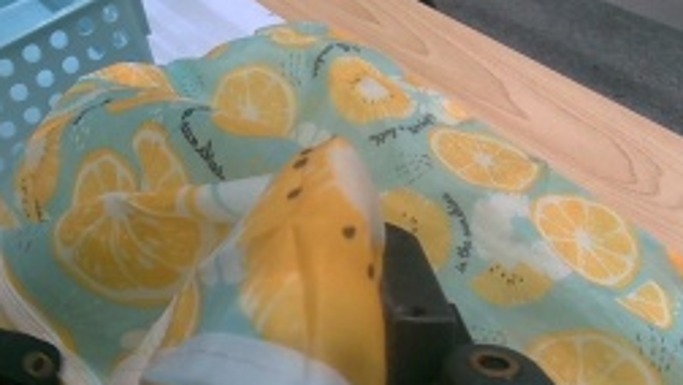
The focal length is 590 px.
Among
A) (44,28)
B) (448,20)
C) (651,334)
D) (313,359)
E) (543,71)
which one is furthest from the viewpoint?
(448,20)

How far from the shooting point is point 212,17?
422 millimetres

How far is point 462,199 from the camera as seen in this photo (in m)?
0.26

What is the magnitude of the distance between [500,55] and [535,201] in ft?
0.55

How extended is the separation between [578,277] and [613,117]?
15.3cm

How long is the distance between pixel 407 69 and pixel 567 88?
3.92 inches

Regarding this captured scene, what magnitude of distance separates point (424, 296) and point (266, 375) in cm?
2.6

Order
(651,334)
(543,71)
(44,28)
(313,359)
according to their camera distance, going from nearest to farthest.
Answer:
1. (313,359)
2. (651,334)
3. (44,28)
4. (543,71)

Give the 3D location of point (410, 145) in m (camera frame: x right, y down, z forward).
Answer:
(0.031, -0.021, 0.273)

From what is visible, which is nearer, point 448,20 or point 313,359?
point 313,359

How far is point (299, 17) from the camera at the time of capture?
0.45 metres

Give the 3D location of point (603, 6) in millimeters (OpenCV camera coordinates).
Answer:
(632, -448, 1509)

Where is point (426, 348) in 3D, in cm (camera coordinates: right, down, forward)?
(1.1, 2.0, 7.6)

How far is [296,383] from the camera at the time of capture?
0.07 m

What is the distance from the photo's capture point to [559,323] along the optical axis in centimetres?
23.6

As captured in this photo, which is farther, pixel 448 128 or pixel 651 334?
pixel 448 128

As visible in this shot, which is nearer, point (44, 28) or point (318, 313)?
point (318, 313)

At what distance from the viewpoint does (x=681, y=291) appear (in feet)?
0.82

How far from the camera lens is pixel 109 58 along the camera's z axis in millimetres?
313

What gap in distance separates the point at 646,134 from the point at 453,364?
32.4 centimetres

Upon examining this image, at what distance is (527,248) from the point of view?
248 mm

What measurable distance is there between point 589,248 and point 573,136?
0.372 feet

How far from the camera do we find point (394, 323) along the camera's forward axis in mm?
77
